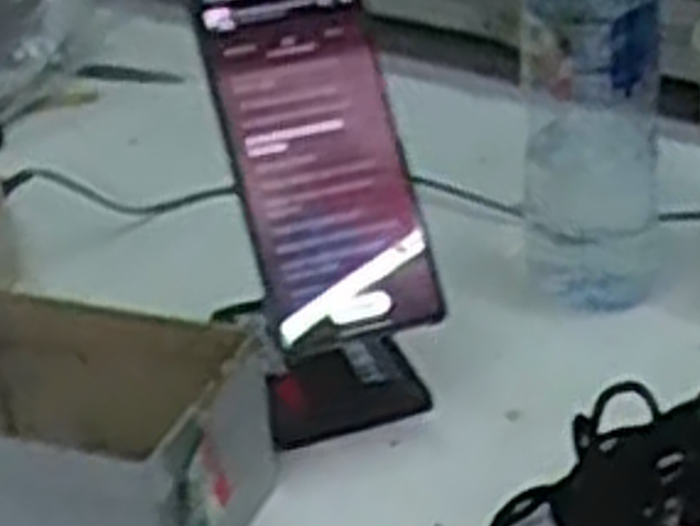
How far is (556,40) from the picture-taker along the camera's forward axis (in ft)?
2.360

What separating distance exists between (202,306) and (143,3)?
26.6cm

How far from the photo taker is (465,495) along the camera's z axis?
2.212 feet

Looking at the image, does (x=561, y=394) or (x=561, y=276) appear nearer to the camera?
(x=561, y=394)

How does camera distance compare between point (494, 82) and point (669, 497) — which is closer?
point (669, 497)

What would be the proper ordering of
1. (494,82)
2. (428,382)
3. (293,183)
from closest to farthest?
(293,183)
(428,382)
(494,82)

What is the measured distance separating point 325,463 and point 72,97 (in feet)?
1.493

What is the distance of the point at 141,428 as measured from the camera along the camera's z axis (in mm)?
696

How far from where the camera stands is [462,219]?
33.51 inches

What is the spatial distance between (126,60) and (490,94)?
0.246 metres

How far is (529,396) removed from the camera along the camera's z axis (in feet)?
2.408

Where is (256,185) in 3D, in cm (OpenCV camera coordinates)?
(-4.0, -3.3, 67.0)

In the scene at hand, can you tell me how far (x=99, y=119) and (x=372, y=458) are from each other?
436 mm

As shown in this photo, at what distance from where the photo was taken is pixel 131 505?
1.986ft

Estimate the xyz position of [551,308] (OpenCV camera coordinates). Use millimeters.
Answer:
(103, 23, 803)

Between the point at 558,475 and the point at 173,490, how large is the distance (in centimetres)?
16.2

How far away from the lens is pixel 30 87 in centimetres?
103.5

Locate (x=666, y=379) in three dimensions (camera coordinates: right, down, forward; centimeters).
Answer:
(14.9, 5.5, 73.5)

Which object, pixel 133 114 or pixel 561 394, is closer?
pixel 561 394

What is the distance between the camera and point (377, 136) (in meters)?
0.683

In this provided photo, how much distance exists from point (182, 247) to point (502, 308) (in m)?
0.197

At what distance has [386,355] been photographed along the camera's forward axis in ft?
2.476

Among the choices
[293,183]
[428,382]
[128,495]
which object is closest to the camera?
[128,495]
